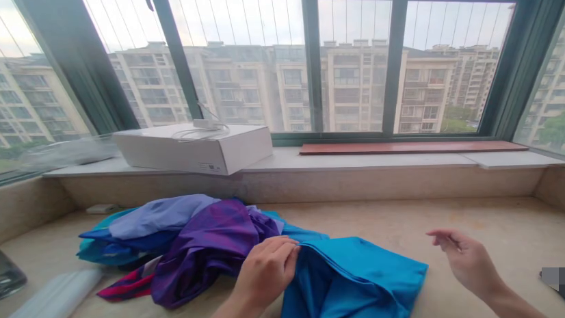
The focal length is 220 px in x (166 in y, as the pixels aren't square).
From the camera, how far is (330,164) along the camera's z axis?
2.154 feet

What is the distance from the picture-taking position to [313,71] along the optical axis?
2.524ft

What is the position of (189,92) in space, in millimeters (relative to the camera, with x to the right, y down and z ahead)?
(-303, -304, 866)

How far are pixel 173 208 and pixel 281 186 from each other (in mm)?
279

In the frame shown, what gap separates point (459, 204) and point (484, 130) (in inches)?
20.85

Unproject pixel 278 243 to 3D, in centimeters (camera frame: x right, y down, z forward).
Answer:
(-0.5, 19.4, 38.5)

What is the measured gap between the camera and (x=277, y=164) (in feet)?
2.267

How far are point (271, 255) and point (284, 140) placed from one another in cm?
59.7

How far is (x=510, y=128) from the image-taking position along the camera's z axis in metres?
0.667

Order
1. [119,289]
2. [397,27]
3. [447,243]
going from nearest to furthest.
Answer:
[447,243] < [119,289] < [397,27]

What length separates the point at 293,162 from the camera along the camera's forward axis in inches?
27.43

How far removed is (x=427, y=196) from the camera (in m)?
0.624

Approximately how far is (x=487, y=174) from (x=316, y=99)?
0.684 metres

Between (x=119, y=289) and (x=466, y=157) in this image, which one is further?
(x=466, y=157)

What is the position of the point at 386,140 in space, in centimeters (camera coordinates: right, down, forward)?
(41.2, -10.1, 79.5)

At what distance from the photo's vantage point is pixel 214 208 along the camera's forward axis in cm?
54.9

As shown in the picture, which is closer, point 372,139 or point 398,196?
point 398,196

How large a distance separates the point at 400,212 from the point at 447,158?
27.7 cm

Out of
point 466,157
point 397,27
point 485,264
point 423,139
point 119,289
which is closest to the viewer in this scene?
point 485,264

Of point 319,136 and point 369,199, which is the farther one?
point 319,136

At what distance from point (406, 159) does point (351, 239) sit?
375 millimetres

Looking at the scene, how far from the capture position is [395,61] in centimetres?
68.1

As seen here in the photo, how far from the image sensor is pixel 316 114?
0.835 metres
